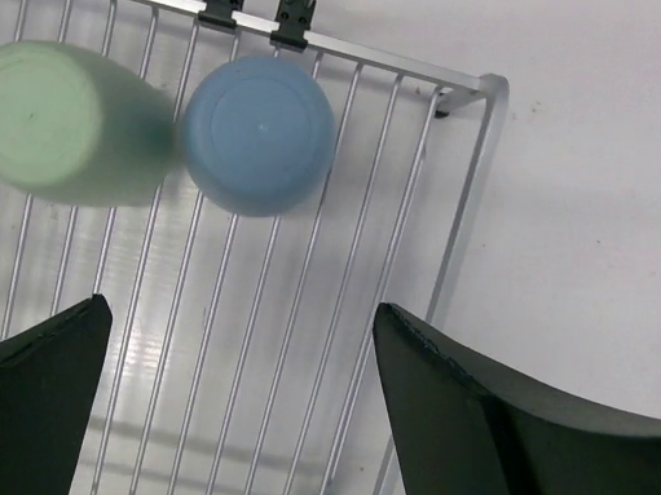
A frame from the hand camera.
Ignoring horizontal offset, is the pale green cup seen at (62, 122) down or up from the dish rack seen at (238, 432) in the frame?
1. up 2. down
1
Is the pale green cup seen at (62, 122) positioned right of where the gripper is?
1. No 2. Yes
1
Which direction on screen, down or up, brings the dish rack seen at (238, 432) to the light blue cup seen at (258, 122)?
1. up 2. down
1
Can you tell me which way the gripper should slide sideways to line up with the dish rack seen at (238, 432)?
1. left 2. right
1
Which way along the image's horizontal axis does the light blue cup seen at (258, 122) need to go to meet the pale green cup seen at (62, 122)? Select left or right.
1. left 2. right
1
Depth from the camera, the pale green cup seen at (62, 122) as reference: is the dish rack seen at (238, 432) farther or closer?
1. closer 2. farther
2
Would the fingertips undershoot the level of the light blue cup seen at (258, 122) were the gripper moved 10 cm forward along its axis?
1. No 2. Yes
1
